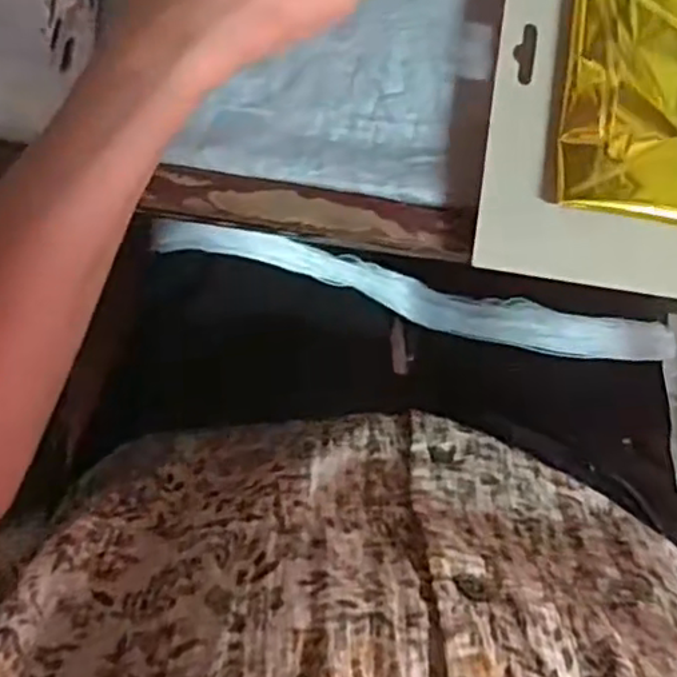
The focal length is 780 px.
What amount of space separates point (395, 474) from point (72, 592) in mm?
139

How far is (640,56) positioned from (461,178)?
0.09 meters

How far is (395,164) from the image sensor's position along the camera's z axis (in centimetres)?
35.8

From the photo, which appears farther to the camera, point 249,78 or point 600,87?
point 249,78

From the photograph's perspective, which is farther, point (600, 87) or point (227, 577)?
point (600, 87)

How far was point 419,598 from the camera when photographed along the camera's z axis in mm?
267

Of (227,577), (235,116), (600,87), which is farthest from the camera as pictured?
(235,116)

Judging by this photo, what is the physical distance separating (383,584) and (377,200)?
6.47 inches

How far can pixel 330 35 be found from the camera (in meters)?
0.36

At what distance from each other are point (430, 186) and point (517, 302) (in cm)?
21.0

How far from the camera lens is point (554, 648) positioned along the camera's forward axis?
264mm

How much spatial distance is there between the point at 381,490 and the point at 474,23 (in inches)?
8.70

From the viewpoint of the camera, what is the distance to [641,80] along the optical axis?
0.32 metres

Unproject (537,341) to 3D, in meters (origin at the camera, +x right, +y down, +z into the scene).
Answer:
(0.136, -0.002, 0.538)

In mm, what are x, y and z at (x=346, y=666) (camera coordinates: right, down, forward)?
(3, 87, 235)

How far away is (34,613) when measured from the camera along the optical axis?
259mm

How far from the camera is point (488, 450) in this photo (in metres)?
0.39

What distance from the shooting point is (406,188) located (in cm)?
35.6

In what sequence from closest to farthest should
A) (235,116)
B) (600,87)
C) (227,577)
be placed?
(227,577), (600,87), (235,116)

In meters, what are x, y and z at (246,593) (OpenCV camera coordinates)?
(-0.027, 0.074, 0.254)

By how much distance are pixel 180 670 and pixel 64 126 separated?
0.603 feet

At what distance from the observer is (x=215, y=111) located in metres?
0.35
